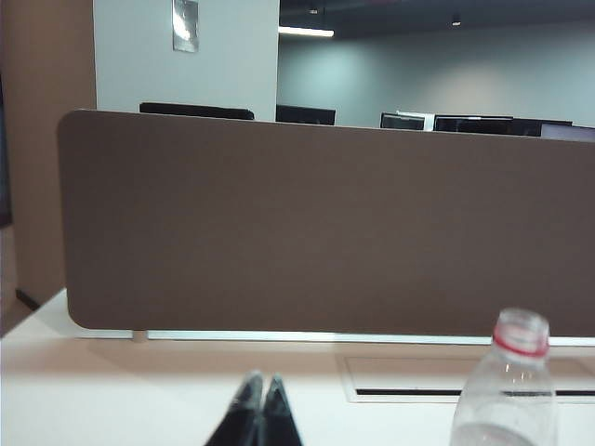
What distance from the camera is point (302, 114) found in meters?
2.710

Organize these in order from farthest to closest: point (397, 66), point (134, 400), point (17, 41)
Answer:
point (397, 66) → point (17, 41) → point (134, 400)

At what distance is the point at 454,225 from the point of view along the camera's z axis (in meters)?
0.643

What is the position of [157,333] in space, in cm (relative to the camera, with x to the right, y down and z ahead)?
(-23.6, 17.4, 67.8)

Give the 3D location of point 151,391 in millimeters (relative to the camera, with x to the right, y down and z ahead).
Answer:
(-197, 214, 541)

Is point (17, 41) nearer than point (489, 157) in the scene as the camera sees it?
No

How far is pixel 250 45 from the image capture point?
2.298 m

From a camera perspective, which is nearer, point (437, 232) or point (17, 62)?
point (437, 232)

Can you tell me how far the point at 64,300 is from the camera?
791 millimetres

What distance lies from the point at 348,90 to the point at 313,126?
4.497 m

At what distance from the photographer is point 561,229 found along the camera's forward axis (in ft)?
2.159

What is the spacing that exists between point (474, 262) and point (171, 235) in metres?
0.465

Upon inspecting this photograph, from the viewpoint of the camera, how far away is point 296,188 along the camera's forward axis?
1.996 feet

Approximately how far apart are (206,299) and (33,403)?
24.7 cm

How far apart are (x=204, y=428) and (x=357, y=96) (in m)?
4.757

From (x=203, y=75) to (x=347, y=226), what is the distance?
1.880m

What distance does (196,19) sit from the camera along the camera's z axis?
2.152m

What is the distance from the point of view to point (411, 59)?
4750 millimetres

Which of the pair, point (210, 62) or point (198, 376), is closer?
point (198, 376)

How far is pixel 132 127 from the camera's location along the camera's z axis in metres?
0.571

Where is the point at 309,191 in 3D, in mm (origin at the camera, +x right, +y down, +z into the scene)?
(5, -47, 612)

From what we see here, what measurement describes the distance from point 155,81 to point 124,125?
1746mm

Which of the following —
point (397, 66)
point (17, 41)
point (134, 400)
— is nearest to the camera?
point (134, 400)
